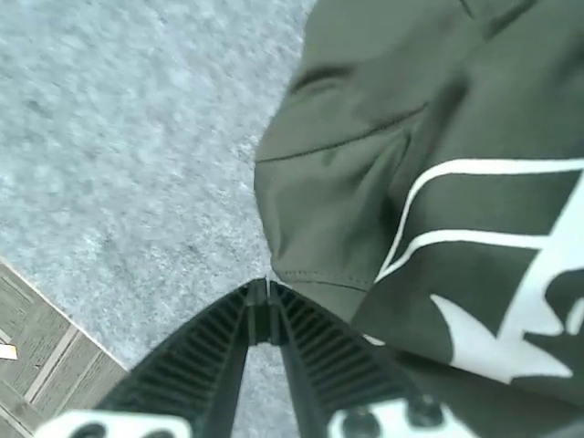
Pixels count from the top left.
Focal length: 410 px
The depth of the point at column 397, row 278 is 0.106 m.
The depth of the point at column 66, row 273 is 0.219 m.
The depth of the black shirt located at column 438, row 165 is 0.103 m.
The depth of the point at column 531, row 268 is 0.084 m.
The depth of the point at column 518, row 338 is 0.087 m.
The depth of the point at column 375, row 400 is 0.080 m.
